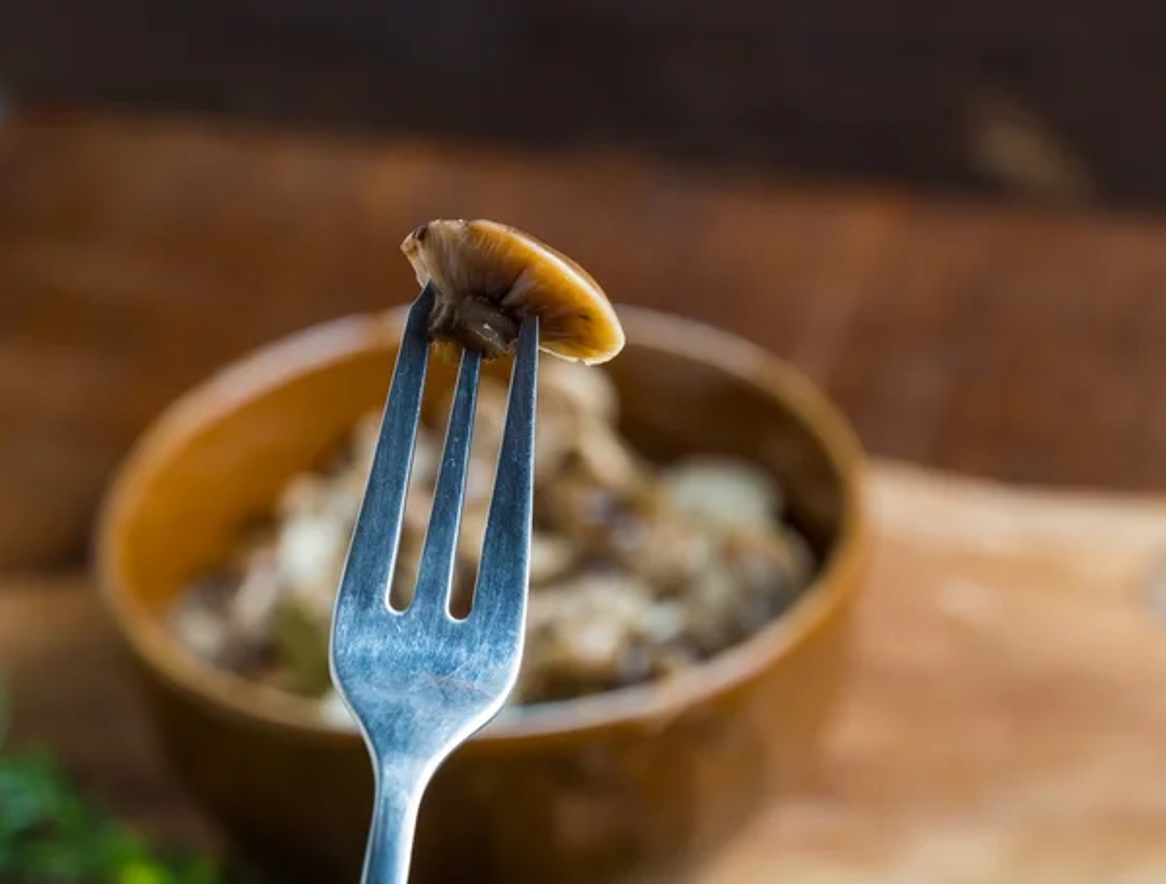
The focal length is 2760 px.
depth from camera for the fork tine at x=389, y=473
Approximately 34.0 centimeters.
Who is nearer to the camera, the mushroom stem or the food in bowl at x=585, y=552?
The mushroom stem.
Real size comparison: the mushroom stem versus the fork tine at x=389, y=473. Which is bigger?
The fork tine.
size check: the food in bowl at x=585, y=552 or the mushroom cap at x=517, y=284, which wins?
The food in bowl.
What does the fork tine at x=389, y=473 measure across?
Approximately 0.4 centimeters.
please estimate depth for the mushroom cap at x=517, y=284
Approximately 32.9 centimeters.
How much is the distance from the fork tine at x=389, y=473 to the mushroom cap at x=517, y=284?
Approximately 3.0 centimeters.
